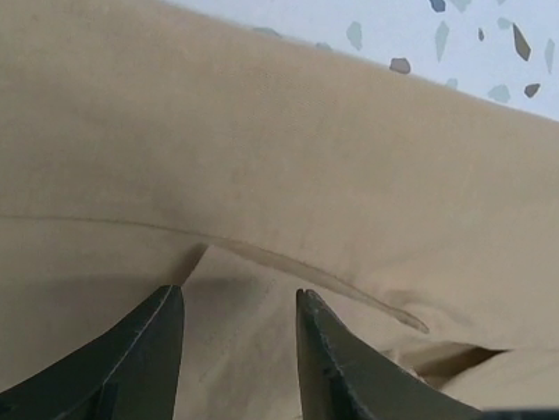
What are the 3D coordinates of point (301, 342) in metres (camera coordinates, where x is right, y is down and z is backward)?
(0.005, 0.030, -0.124)

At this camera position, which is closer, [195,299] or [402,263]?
[195,299]

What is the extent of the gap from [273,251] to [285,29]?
76 mm

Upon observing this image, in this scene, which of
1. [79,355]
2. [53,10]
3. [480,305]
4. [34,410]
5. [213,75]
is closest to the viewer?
[34,410]

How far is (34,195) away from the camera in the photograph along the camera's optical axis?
148mm

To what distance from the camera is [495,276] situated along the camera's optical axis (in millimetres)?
254

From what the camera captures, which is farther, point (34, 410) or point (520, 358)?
point (520, 358)

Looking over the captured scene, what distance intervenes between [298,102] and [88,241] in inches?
3.08

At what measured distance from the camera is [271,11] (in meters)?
0.182

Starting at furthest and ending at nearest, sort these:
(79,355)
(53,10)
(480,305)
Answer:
(480,305) > (53,10) > (79,355)

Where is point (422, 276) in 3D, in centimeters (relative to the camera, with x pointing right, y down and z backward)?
(5.8, 2.7, -22.2)

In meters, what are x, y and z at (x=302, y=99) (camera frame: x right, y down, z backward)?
(0.007, -0.036, -0.177)

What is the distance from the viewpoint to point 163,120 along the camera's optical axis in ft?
0.520

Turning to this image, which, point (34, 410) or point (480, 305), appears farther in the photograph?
point (480, 305)

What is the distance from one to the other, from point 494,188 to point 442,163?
35 mm

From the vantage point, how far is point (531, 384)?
28.4 centimetres

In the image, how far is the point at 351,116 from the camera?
189mm

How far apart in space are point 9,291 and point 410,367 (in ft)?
0.531

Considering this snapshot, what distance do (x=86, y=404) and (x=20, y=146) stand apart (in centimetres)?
9.4

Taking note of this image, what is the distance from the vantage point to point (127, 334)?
105 millimetres

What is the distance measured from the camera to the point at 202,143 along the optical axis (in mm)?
167

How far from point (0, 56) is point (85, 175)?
0.038 metres

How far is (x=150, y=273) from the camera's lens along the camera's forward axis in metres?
0.169
